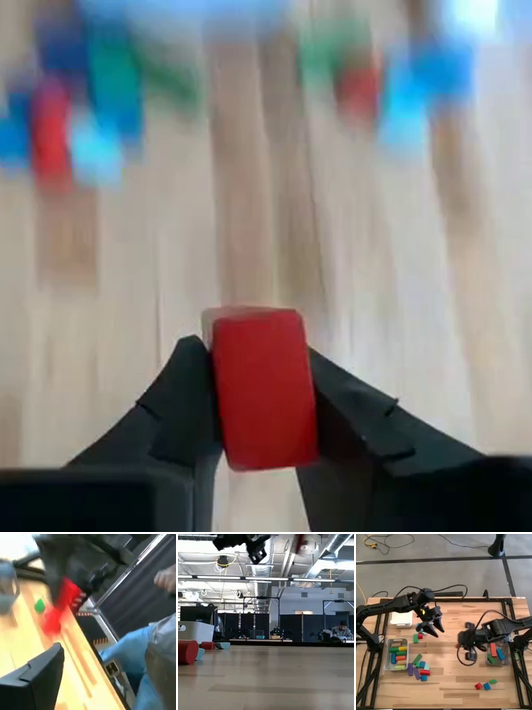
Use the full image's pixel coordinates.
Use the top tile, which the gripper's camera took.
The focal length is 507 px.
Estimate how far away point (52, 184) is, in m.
0.381
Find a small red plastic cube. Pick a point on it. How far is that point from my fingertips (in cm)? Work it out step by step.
Where the fingertips would meet: at (251, 363), depth ≈ 10.9 cm
Small red plastic cube: at (255, 386), depth ≈ 8.1 cm
Forward = object depth - fingertip depth = 8.1 - 10.9 = -2.8 cm
Right of the fingertips ≈ -0.2 cm
Down from the fingertips ≈ -0.1 cm
Total distance = sqrt(forward^2 + right^2 + down^2) = sqrt((-2.8)^2 + (-0.2)^2 + (-0.1)^2) = 2.8 cm
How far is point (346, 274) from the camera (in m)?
0.372
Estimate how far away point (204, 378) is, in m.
0.088
